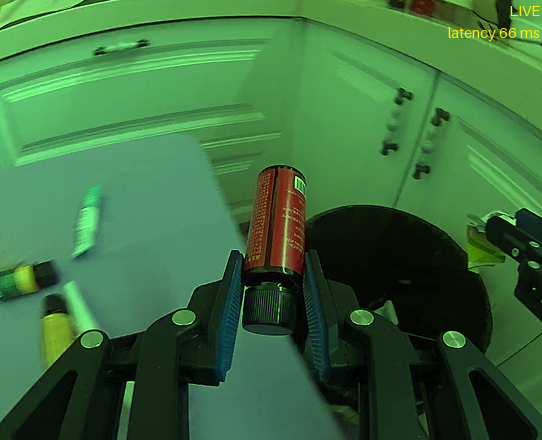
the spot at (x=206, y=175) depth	31 cm
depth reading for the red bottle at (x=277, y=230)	12 cm
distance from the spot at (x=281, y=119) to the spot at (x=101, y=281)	66 cm
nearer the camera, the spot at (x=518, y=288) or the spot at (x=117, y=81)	The spot at (x=518, y=288)
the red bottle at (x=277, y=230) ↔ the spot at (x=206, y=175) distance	22 cm
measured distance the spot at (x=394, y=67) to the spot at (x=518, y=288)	42 cm
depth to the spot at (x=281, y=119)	77 cm
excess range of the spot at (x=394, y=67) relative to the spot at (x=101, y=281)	20 cm
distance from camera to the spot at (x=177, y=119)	66 cm
